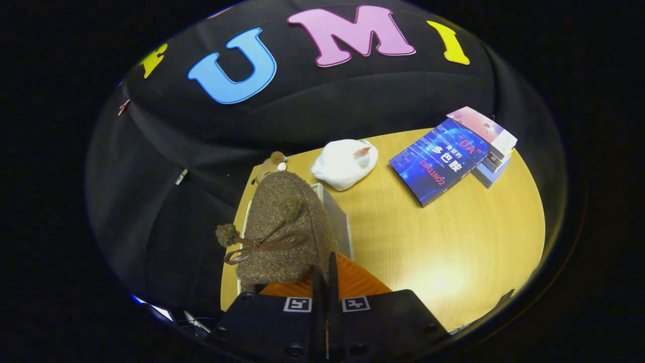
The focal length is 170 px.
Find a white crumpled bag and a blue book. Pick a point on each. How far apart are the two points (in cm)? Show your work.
White crumpled bag: at (345, 164), depth ≈ 40.0 cm
Blue book: at (441, 161), depth ≈ 34.2 cm
Gap across the image ≈ 24.3 cm
Depth gap = 40.0 − 34.2 = 5.8 cm
Distance = √(gap across the image² + depth gap²) = √(24.3² + 5.8²) = 25.0 cm
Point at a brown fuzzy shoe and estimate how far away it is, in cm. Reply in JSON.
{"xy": [282, 227], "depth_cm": 12.5}
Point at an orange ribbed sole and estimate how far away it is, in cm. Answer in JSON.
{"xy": [360, 285], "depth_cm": 8.3}
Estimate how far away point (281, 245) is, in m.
0.114
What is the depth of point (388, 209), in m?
0.402
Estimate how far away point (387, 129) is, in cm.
61.4
